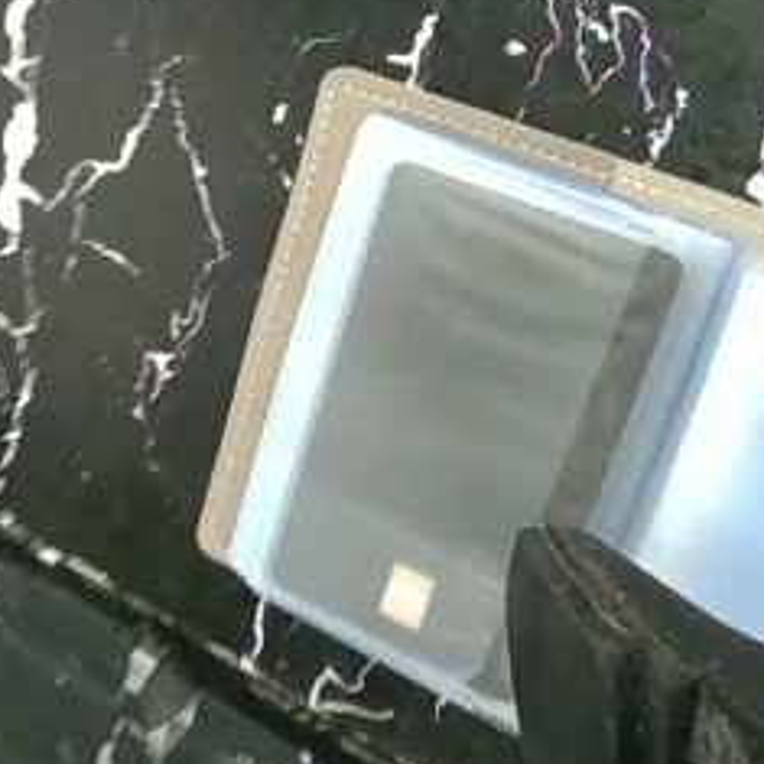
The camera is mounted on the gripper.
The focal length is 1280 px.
[request] Planning a pinch grasp on the grey credit card: how wide is it? Answer in millimetres. No need to be exact. Digits only.
[reply] 53
[request] So how long's the grey credit card? Answer in millimetres. No need to be exact. Digits only.
[reply] 84
